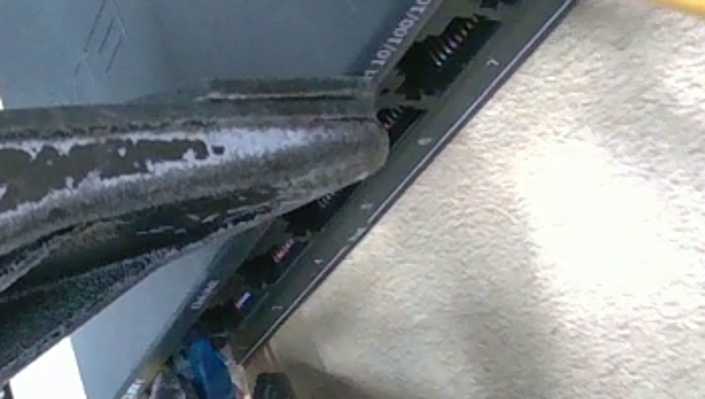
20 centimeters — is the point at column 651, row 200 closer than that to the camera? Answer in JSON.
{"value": true}

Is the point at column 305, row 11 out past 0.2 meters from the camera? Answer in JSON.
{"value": false}

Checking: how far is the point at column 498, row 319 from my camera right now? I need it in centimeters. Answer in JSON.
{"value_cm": 12}

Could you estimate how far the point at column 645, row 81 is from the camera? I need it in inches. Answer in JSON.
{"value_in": 4}

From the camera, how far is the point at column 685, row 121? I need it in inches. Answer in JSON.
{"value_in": 4}

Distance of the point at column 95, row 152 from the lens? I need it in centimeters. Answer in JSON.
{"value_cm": 7}

